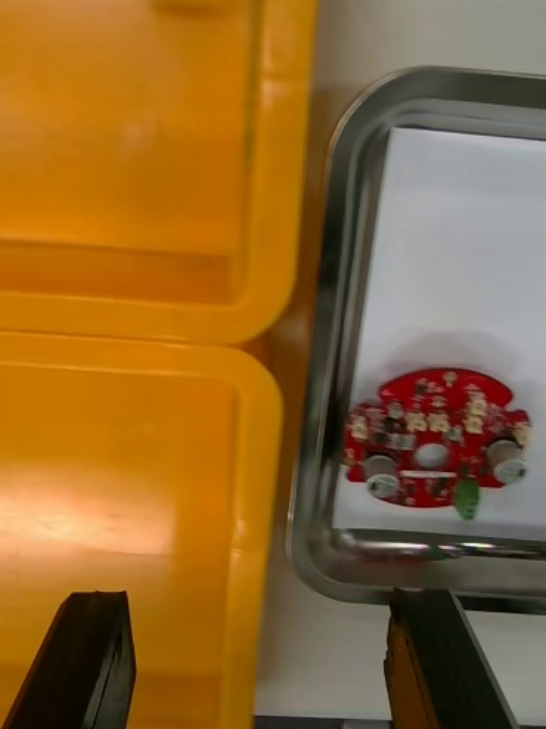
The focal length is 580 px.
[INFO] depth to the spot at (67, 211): 26 centimetres
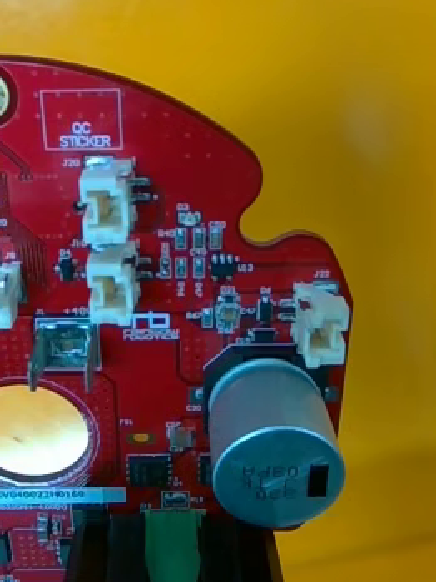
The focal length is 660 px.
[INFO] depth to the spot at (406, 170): 21 centimetres
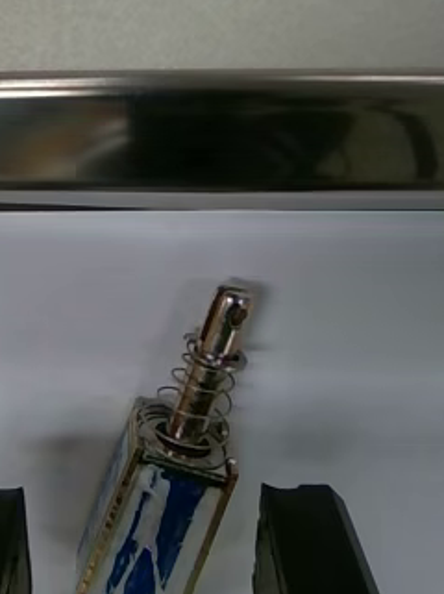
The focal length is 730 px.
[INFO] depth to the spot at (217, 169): 7 centimetres
